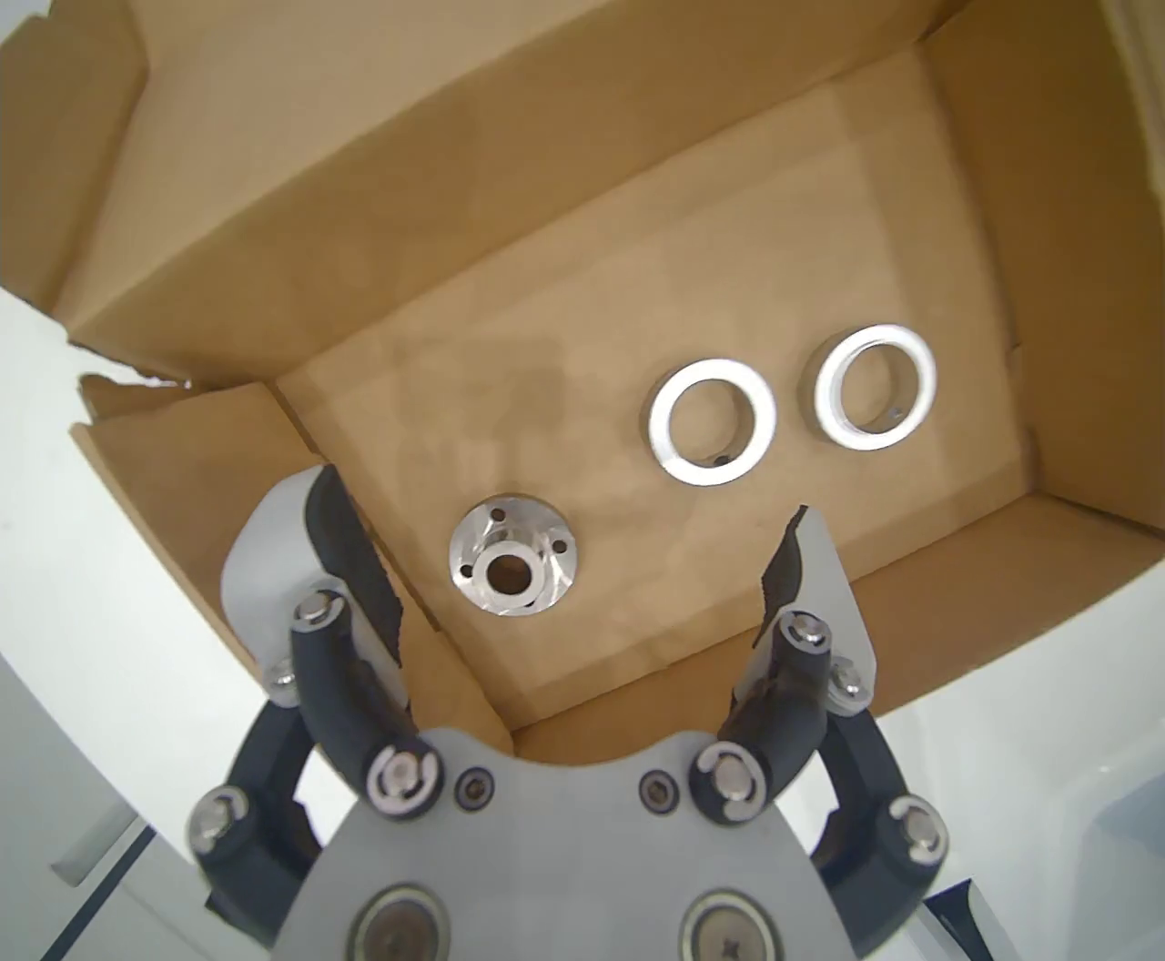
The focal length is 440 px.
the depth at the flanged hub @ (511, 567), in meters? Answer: 0.187
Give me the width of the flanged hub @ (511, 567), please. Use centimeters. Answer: 5.5
